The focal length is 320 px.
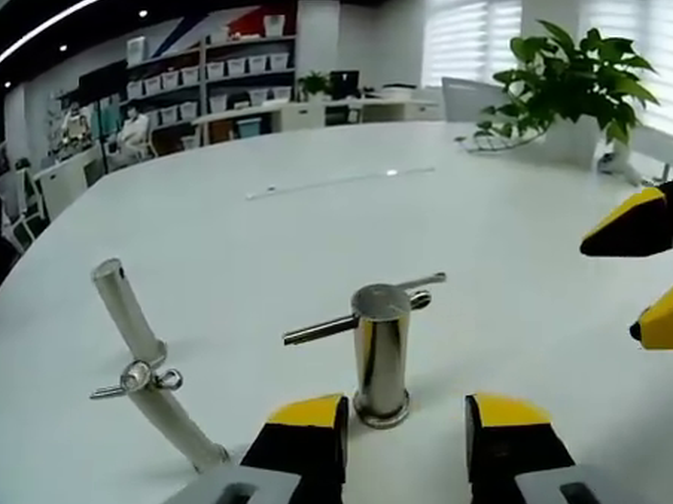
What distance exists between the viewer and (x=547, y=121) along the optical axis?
527mm

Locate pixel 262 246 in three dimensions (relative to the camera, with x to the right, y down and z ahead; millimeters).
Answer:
(-66, -5, 277)

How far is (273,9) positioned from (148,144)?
2.913 metres

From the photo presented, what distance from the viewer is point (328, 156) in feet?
1.893

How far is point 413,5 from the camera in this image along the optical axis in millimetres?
3454

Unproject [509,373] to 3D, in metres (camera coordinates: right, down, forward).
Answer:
(0.087, 0.064, 0.136)

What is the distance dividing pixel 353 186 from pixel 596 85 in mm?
594

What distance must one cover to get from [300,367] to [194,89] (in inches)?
204.48

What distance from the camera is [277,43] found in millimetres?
4137

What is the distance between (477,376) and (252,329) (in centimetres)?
13.1

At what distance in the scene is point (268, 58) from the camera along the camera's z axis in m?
4.191

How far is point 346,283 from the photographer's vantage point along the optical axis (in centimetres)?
22.0

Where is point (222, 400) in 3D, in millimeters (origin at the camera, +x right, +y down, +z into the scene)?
(-61, 73, 140)

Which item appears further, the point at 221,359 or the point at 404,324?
the point at 221,359

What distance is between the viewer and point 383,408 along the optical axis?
0.119m

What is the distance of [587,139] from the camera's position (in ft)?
1.643

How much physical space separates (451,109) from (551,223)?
1051 millimetres

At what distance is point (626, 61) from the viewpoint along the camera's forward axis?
1.224 feet

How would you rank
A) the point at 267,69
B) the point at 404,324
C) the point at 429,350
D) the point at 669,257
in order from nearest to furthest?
the point at 404,324
the point at 429,350
the point at 669,257
the point at 267,69

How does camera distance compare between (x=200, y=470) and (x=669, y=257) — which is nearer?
(x=200, y=470)

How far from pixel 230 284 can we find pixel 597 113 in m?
0.733

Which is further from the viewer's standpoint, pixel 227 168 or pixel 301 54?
pixel 301 54

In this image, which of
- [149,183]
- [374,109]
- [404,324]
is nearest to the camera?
[404,324]
